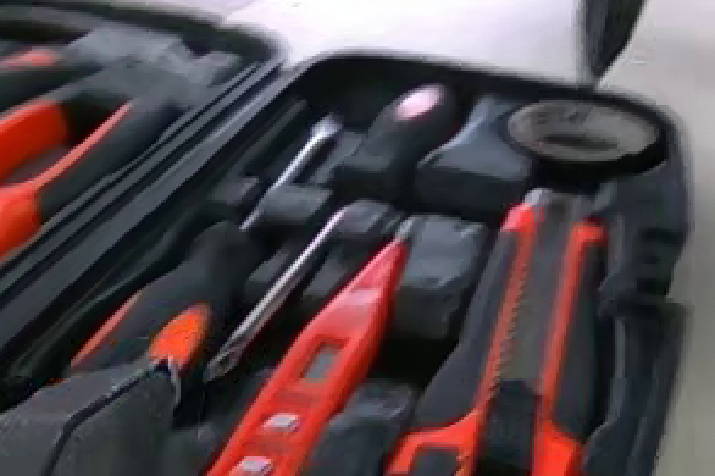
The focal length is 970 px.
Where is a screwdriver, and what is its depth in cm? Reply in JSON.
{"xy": [501, 423], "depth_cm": 20.9}
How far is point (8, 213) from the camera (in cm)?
24.1
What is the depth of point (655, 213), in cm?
28.6
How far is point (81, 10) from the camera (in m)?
0.396
